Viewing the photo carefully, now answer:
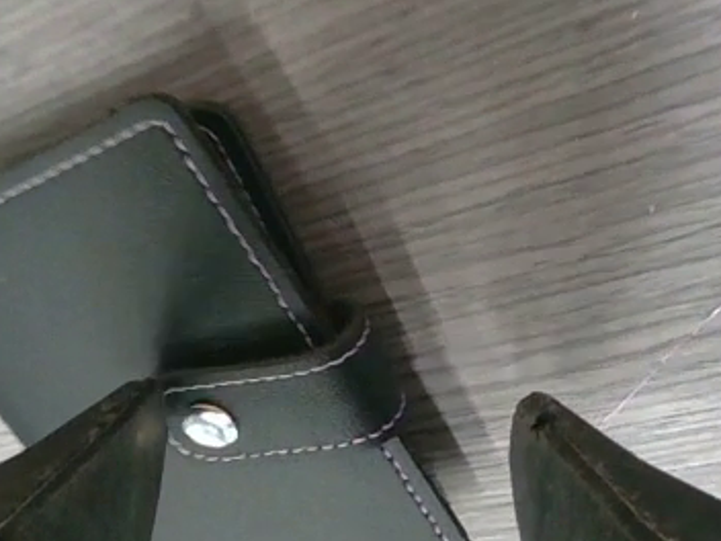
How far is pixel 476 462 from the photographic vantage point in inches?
6.80

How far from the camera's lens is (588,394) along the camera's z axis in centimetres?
15.8

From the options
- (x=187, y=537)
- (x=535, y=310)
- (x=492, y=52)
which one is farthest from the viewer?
(x=187, y=537)

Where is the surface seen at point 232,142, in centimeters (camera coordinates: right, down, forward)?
(-2.0, -2.0, 14.2)

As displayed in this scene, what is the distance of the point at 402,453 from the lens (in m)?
0.16

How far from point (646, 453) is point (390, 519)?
4.9 cm

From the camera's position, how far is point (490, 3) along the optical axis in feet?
0.41

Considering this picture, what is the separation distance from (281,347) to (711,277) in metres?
0.07

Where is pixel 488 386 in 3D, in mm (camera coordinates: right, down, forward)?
(23, 21, 162)

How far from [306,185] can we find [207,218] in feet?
0.06

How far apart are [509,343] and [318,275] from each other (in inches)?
1.39

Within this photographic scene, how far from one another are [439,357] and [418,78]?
0.05 metres

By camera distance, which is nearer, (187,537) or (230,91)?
(230,91)

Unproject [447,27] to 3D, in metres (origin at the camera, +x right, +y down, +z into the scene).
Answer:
(0.012, -0.034, 0.128)

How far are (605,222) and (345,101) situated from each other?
45 millimetres

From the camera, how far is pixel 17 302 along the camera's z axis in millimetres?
153

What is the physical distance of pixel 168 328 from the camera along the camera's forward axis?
0.15 m

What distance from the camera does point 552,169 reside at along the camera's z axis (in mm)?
136

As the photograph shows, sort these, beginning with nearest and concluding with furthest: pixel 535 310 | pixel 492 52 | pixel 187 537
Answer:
pixel 492 52 < pixel 535 310 < pixel 187 537

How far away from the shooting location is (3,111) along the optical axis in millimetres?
151

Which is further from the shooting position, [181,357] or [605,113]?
[181,357]

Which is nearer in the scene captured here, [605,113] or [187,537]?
[605,113]

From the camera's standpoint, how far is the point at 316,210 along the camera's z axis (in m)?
0.15
